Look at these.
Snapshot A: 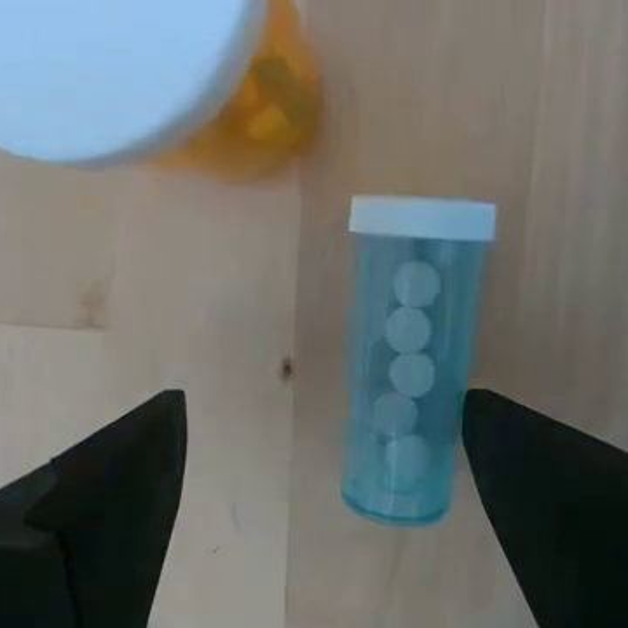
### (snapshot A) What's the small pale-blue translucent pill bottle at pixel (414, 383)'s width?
2.2 cm

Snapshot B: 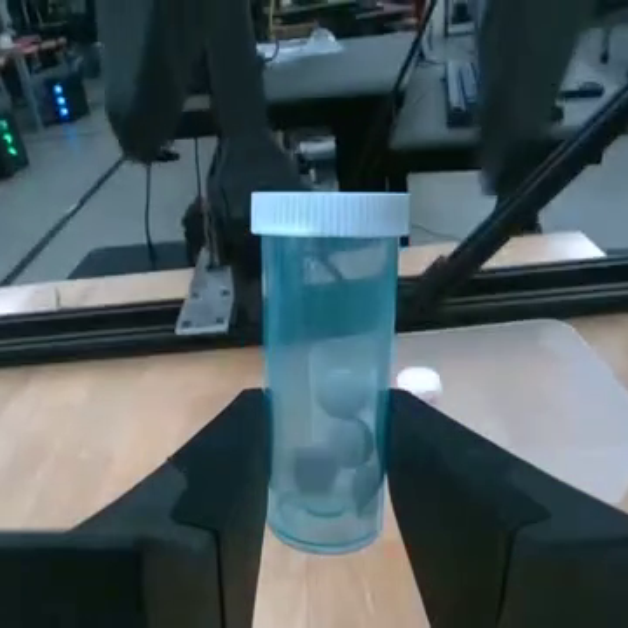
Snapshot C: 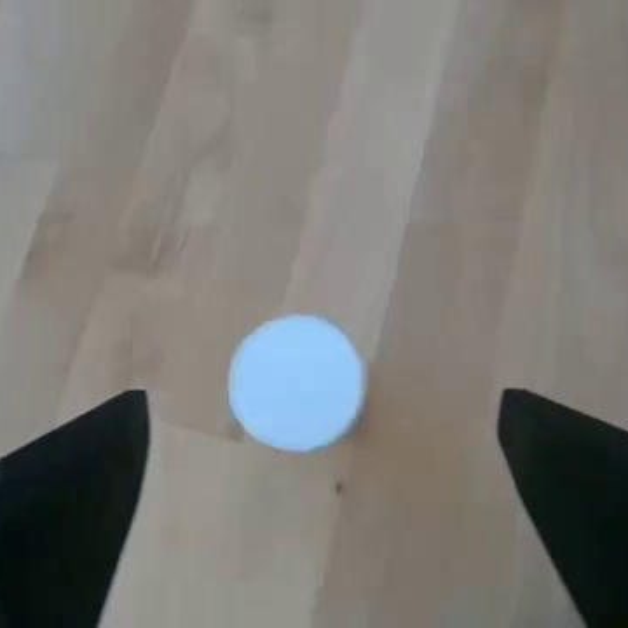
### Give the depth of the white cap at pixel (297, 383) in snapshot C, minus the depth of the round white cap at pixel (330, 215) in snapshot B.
9.5 cm

